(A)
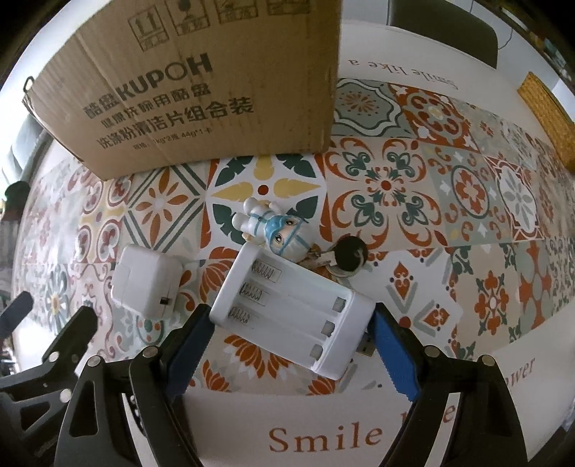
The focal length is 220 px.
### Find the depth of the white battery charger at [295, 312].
10.6 centimetres

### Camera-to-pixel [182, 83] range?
8.4 centimetres

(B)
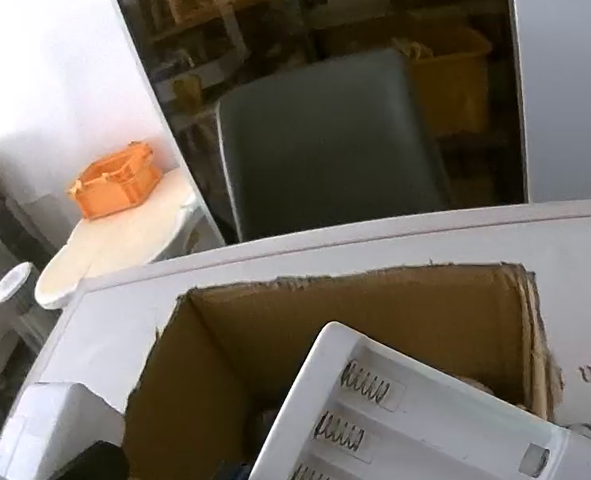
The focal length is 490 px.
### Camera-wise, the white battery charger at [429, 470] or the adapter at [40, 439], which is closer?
the white battery charger

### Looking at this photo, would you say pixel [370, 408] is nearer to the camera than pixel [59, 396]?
yes

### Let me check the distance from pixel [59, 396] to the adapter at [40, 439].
1.5 centimetres

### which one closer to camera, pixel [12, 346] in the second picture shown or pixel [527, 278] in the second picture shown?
pixel [527, 278] in the second picture shown

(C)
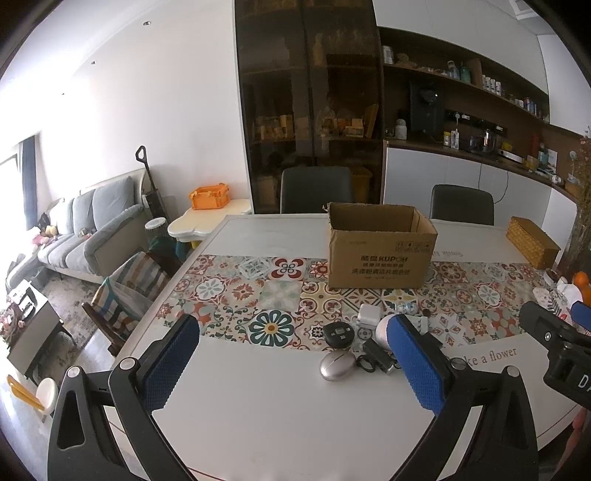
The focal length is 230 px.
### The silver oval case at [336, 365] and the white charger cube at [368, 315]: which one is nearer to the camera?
the silver oval case

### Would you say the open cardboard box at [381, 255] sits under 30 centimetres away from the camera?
no

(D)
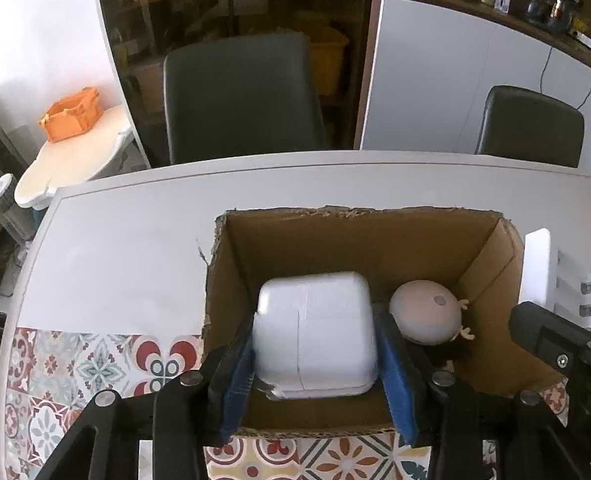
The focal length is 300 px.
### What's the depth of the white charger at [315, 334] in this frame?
9.5 centimetres

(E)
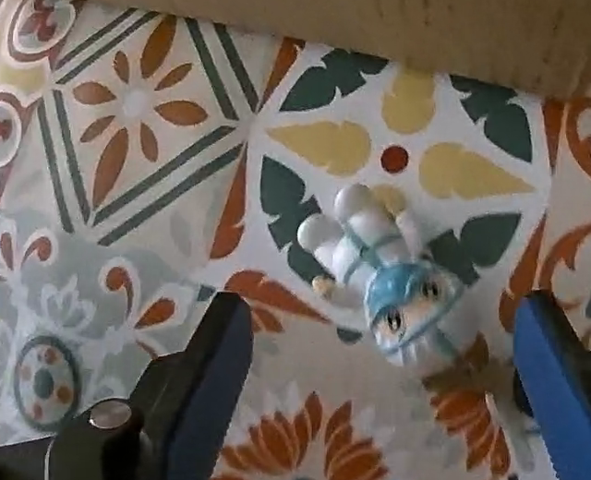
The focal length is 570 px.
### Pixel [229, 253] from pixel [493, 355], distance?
7.9 centimetres

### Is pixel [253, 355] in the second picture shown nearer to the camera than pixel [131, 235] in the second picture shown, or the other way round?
pixel [253, 355] in the second picture shown

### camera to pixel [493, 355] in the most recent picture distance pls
14.2 centimetres

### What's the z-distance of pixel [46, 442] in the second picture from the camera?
13.1 centimetres

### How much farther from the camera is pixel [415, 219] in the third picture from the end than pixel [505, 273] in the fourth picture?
30.0 centimetres

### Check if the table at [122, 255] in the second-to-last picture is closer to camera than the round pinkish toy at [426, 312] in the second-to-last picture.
no

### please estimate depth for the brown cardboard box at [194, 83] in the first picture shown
8.6 centimetres

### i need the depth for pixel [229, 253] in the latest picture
16.6 centimetres

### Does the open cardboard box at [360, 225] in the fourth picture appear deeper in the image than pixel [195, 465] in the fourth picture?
yes

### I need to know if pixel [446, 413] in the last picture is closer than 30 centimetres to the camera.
yes

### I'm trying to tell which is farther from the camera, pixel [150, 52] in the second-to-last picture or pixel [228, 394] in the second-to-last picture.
pixel [150, 52] in the second-to-last picture

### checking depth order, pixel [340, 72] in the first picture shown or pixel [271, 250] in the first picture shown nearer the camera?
pixel [271, 250] in the first picture shown

